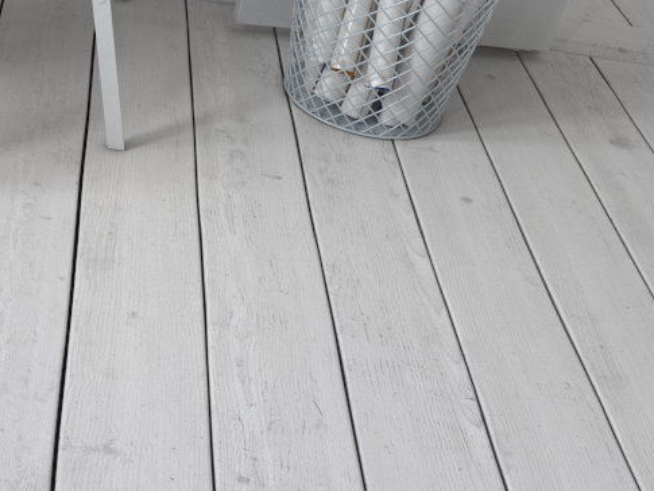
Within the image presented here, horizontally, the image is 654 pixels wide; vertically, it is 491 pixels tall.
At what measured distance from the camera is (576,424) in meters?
1.55

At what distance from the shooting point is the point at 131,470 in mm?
1290

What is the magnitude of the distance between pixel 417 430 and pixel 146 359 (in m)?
0.34

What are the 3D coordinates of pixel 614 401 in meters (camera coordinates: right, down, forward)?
(0.37, 0.20, 1.61)

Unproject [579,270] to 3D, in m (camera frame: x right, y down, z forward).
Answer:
(0.38, 0.04, 1.86)

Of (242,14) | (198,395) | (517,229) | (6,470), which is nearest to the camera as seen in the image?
(6,470)

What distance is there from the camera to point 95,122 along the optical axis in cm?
187

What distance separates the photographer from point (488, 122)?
86.8 inches

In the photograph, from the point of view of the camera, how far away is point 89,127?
1.85 m

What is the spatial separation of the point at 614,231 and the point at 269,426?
82cm

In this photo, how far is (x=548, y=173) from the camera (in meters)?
2.09

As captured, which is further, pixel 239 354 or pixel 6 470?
pixel 239 354

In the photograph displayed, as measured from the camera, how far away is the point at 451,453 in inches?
56.8

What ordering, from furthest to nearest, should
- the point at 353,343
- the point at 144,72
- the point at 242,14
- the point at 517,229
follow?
the point at 242,14
the point at 144,72
the point at 517,229
the point at 353,343

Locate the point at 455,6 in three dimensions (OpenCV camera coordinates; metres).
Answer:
(0.20, -0.38, 1.90)

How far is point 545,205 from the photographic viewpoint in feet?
6.55

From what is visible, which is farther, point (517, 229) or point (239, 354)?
point (517, 229)

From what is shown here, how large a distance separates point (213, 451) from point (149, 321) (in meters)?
0.23

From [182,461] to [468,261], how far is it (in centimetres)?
64

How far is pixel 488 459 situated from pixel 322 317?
11.5 inches

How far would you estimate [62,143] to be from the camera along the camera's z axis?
1.80m

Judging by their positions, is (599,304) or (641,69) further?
(641,69)

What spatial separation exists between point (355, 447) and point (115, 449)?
11.1 inches
